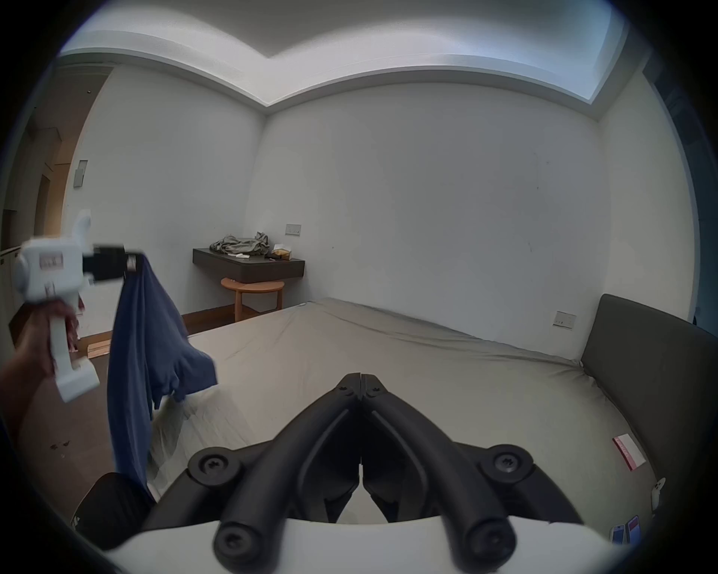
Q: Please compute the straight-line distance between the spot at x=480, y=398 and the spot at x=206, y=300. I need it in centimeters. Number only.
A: 238.5
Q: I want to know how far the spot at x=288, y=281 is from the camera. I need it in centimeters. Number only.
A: 187.3
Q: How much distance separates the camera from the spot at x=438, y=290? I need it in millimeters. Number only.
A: 1323
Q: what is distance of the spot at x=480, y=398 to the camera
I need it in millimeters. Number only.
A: 630
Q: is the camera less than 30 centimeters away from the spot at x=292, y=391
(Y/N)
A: N
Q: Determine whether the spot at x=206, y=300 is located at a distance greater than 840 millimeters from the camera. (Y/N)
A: Y
